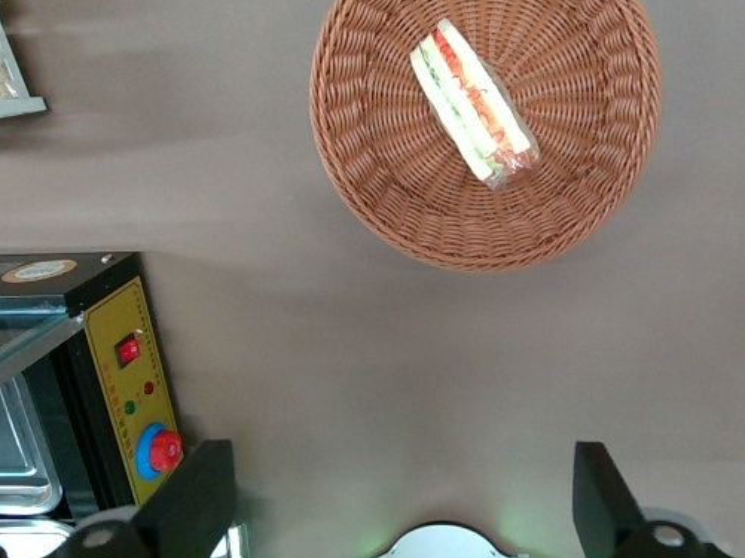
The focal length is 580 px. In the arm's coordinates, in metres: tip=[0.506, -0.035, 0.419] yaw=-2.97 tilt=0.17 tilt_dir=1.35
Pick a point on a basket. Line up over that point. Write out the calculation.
Basket: at (539, 0)
Where the gripper would land: (463, 183)
Gap right in the picture ≈ 0.066 m
Gap up in the picture ≈ 0.158 m
Picture right, in the arm's axes = (cos(yaw), sin(yaw)) = (cos(-2.97), sin(-2.97)) = (-0.985, -0.171)
Picture up, in the arm's axes = (-sin(yaw), cos(yaw)) = (0.171, -0.985)
Move = gap right × picture right + gap up × picture up = 0.066 × (-0.985, -0.171) + 0.158 × (0.171, -0.985) = (-0.038, -0.167) m
New position = tip + move = (0.506, -0.035) + (-0.038, -0.167) = (0.468, -0.202) m
Distance to move = √((-0.038)² + (-0.167)²) = 0.171 m
Lined up already (within 0.02 m)? 0.171 ≥ 0.02, so no
